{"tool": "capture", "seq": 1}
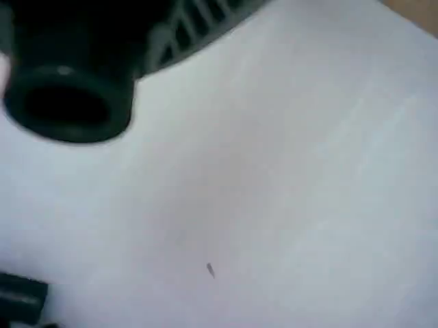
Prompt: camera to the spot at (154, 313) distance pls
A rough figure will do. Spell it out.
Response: two hundred fifty-six millimetres

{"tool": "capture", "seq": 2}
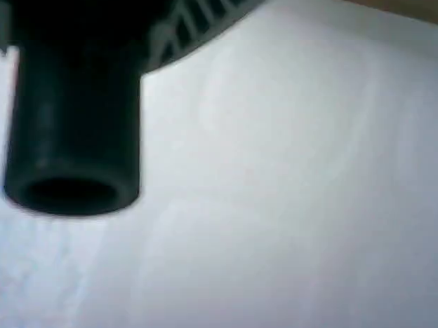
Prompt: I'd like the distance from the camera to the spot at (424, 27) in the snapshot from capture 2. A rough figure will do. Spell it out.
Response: two hundred thirty-six millimetres

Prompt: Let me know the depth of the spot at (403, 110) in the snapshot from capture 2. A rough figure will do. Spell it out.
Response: two hundred forty-five millimetres

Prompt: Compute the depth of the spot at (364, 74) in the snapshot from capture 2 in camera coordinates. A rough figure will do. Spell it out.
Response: two hundred thirty-nine millimetres

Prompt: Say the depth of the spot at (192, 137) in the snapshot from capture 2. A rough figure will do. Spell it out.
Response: two hundred thirty-six millimetres

